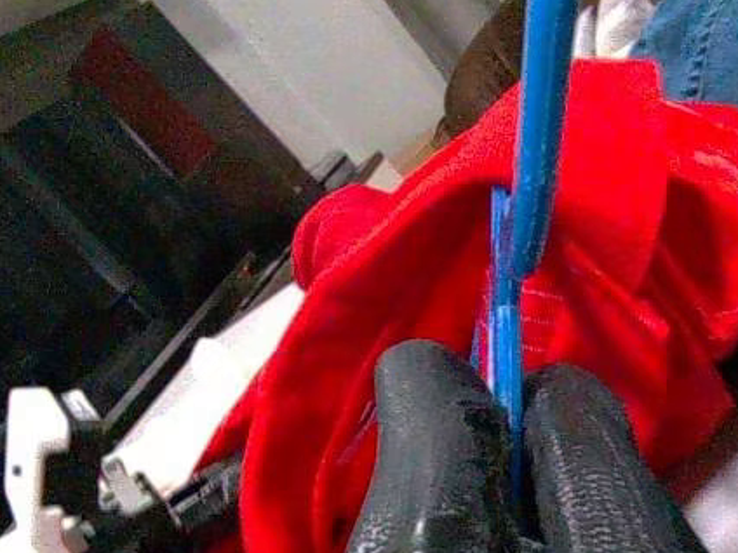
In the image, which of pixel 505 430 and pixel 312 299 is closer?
pixel 505 430

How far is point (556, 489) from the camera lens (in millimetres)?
67

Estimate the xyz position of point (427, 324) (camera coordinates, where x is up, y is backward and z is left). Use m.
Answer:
(-0.011, -0.158, -0.013)

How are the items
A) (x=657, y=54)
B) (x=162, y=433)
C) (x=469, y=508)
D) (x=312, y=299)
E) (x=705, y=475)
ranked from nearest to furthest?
(x=469, y=508), (x=312, y=299), (x=705, y=475), (x=657, y=54), (x=162, y=433)

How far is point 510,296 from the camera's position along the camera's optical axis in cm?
9.2

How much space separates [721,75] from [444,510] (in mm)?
273

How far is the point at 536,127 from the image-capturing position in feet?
0.237

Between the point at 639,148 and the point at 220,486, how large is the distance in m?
0.203

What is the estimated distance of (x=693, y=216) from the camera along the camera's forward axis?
19.4cm

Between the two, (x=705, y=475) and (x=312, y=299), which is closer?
(x=312, y=299)

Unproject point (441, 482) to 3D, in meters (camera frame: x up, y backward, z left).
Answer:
(-0.019, -0.063, -0.007)

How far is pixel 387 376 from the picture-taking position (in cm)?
8.8

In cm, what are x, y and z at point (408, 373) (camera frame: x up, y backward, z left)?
(-1.2, -8.5, -0.5)

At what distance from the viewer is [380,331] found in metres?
0.164

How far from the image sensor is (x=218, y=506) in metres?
0.276

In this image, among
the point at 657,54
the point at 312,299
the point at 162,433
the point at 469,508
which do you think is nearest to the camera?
the point at 469,508

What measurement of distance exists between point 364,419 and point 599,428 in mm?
115

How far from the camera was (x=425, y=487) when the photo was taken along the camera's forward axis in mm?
63

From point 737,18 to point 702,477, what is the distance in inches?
7.13

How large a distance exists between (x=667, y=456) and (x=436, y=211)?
129 millimetres

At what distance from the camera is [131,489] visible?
266mm

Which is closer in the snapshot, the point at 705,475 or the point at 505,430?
the point at 505,430
